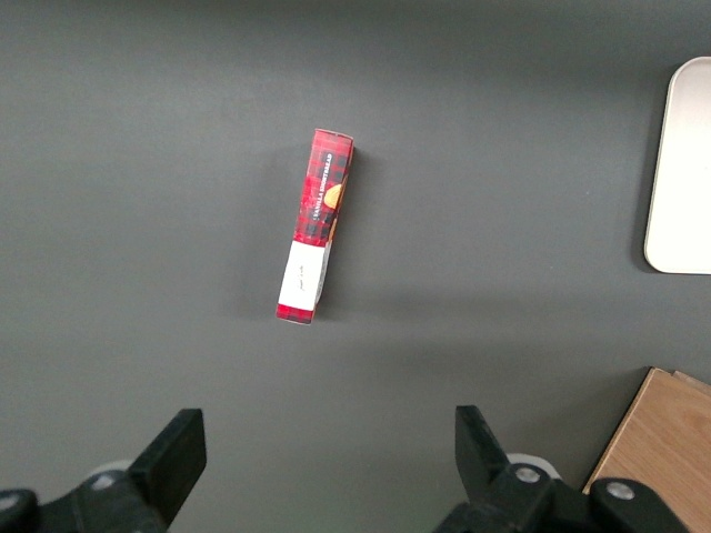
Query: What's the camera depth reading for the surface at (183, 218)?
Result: ~535 mm.
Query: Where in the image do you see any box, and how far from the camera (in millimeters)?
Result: (317, 228), 488 mm
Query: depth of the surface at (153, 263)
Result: ~545 mm.
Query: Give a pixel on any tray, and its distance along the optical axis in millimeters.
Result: (678, 167), 533 mm
